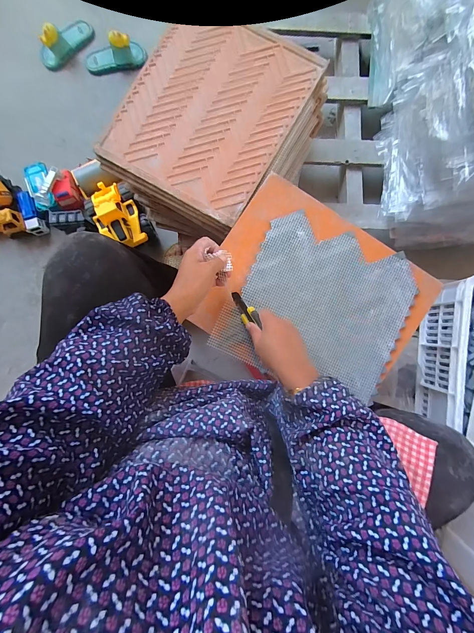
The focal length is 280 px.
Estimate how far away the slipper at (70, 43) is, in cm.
72.0
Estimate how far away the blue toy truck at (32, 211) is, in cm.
70.4
